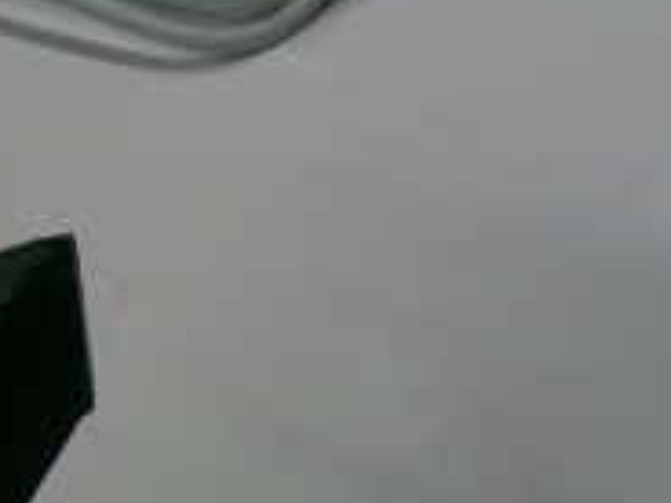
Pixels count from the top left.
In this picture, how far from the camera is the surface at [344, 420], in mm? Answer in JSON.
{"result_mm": 147}

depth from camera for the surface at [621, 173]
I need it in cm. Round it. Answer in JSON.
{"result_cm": 18}

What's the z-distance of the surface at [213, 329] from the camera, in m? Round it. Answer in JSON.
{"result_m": 0.16}

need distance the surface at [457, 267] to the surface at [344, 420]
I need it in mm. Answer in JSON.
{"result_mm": 42}

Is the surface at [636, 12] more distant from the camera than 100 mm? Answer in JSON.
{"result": true}

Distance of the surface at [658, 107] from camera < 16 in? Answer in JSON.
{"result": true}

